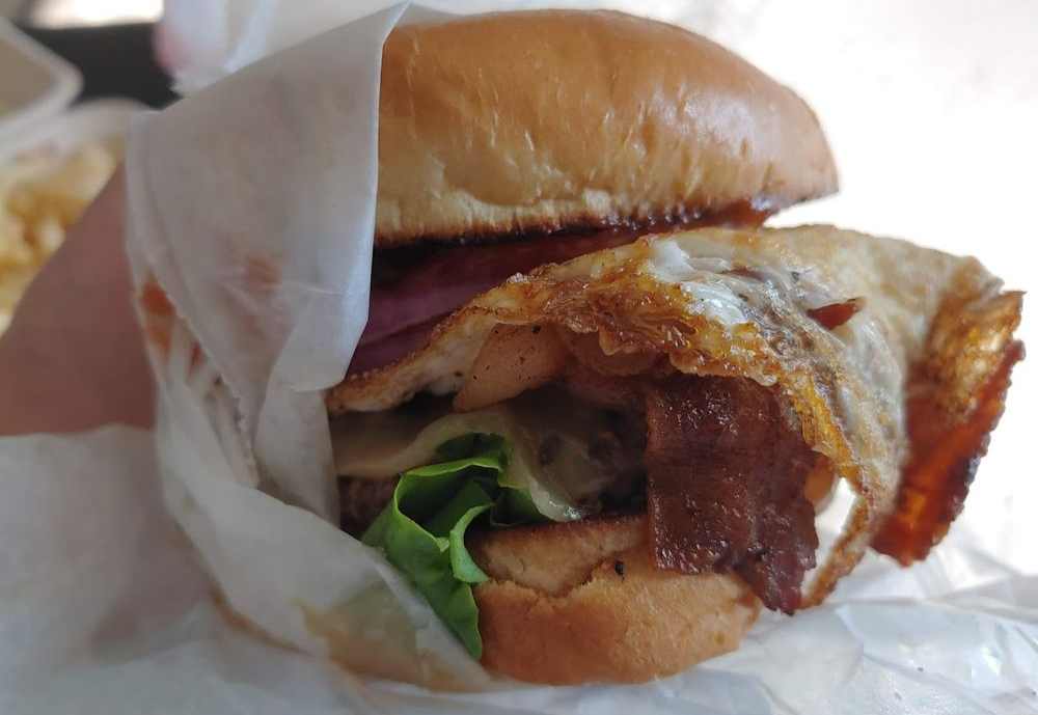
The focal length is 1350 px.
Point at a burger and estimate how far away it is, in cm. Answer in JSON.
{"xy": [637, 354], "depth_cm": 23.0}
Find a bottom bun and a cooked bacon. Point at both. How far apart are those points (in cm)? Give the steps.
Bottom bun: pixel (598, 605), depth ≈ 22.5 cm
Cooked bacon: pixel (729, 486), depth ≈ 23.2 cm
Gap across the image ≈ 3.0 cm
Depth gap = 23.2 − 22.5 = 0.7 cm
Total distance = √(gap across the image² + depth gap²) = √(3.0² + 0.7²) = 3.1 cm
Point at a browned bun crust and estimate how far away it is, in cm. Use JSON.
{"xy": [578, 129], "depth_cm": 23.1}
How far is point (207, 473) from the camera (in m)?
0.253
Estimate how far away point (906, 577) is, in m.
0.297
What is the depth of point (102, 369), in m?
0.302
